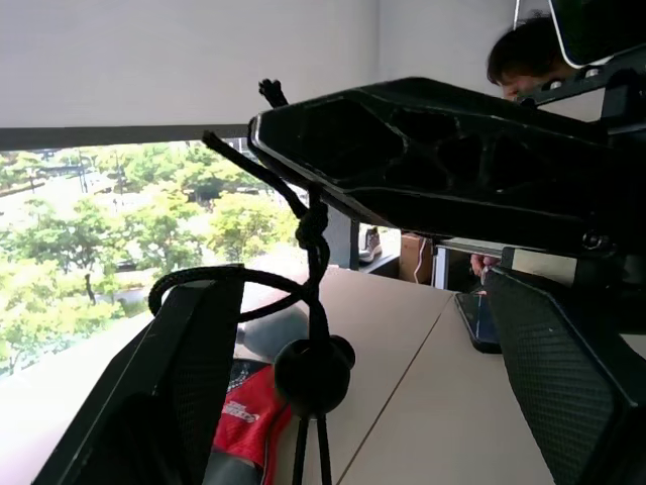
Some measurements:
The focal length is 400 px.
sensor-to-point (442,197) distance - 72 mm
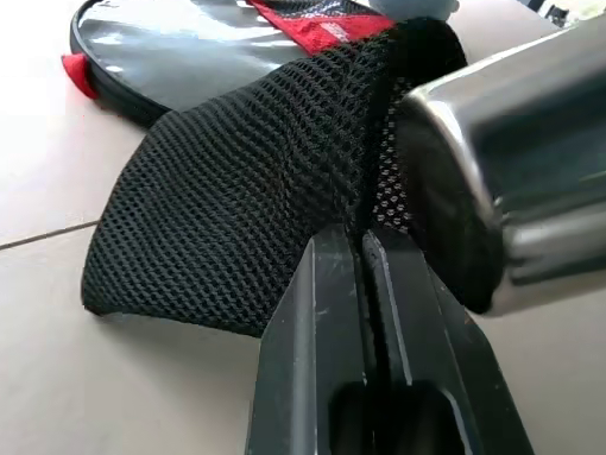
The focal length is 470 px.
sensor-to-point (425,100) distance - 90 mm
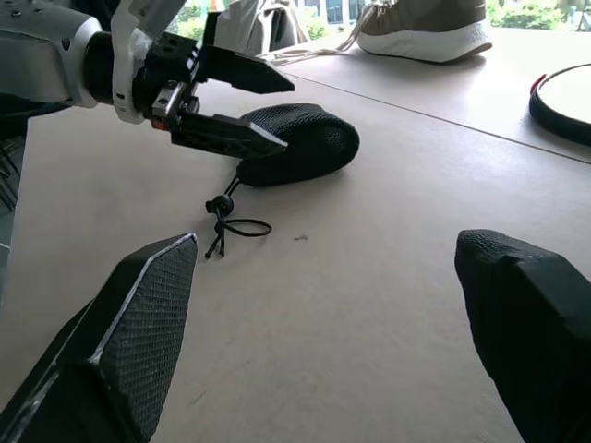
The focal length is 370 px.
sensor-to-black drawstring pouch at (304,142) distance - 282 mm
